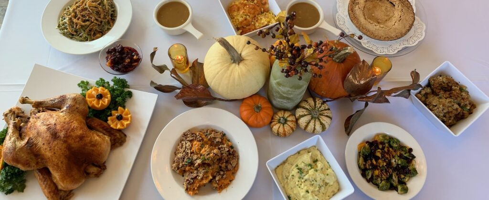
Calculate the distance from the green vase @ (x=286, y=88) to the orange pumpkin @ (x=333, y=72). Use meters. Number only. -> 0.148
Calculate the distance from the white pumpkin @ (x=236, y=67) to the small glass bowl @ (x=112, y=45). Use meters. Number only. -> 0.393
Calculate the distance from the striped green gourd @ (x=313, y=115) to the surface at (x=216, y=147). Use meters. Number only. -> 0.260
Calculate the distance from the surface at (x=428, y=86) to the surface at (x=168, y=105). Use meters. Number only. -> 0.708
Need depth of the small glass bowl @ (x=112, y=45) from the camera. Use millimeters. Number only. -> 923
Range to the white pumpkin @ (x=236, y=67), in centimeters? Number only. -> 78.1
